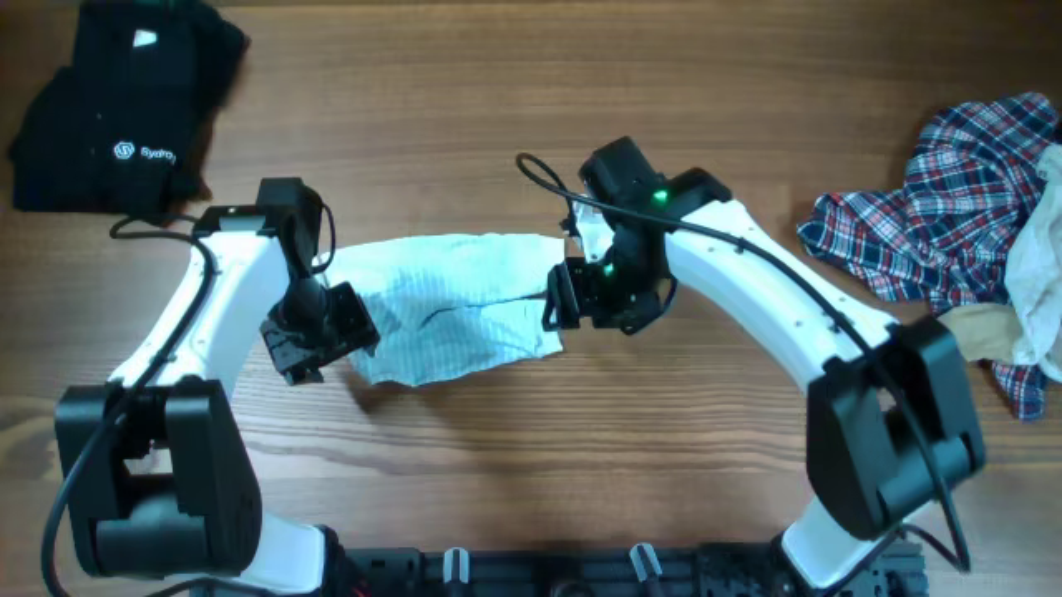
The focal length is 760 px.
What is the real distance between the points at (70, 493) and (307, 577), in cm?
25.9
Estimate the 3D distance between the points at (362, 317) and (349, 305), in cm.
2.2
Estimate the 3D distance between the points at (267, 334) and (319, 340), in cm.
6.7
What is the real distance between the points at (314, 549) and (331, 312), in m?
0.221
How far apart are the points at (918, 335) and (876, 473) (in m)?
0.086
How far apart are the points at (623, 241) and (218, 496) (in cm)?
36.0
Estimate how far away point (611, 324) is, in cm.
76.5
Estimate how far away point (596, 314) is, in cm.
73.9
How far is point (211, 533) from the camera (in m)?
0.442
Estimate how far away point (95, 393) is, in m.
0.440
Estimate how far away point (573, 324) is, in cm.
75.6
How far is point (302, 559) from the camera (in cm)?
64.4
